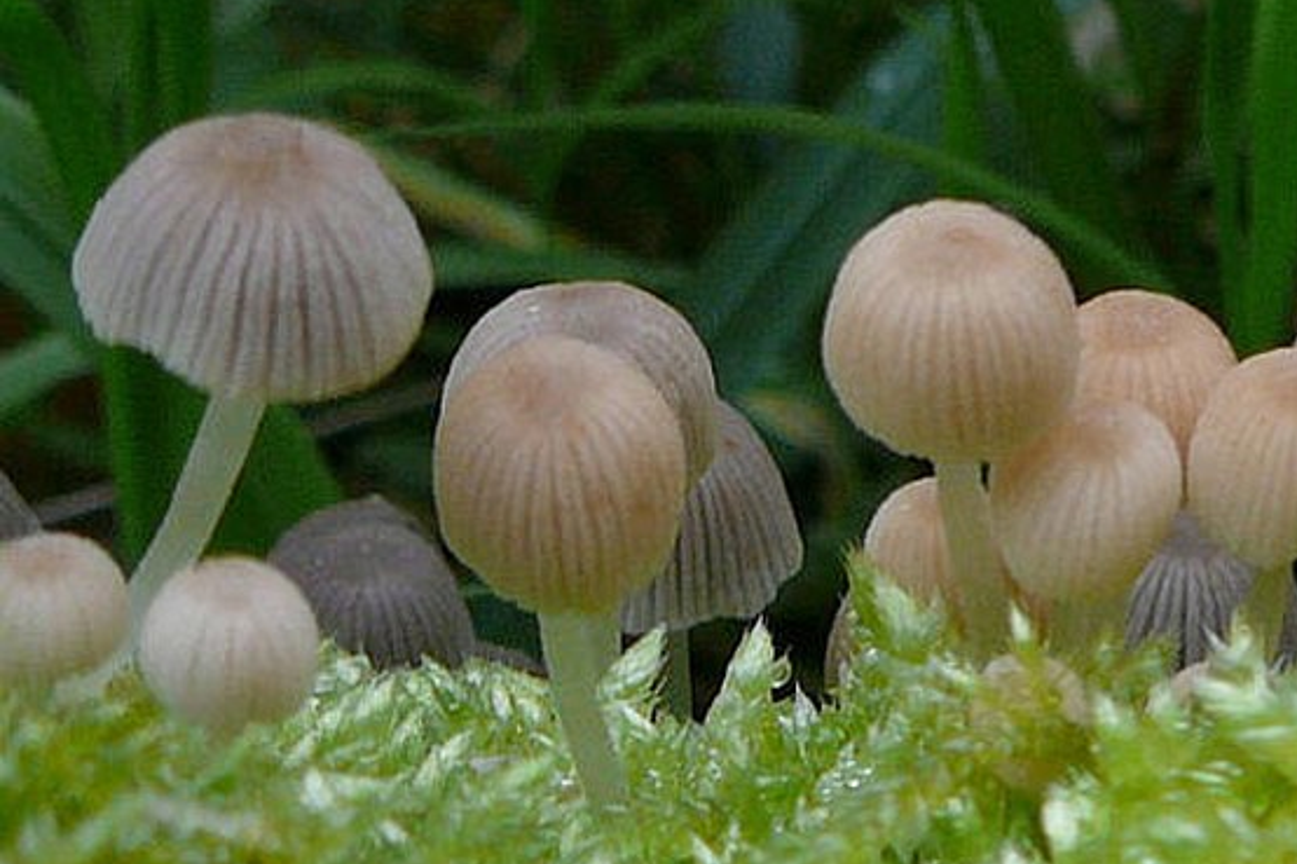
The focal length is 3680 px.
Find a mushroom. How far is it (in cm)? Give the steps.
Pixel: (246, 291)
Endpoints: (134, 628), (303, 122)
Size in pixels = sqrt((303 - 134)^2 + (628 - 122)^2) = 533 px
True size: about 1.7 cm
Depth = focal length * true size / size in pixels = 3680 * 1.7 / 533 = 11.7 cm
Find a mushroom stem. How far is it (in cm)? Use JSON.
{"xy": [195, 497], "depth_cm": 12.7}
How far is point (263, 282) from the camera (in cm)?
11.9
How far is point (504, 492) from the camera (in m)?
0.12
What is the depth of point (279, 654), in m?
0.11
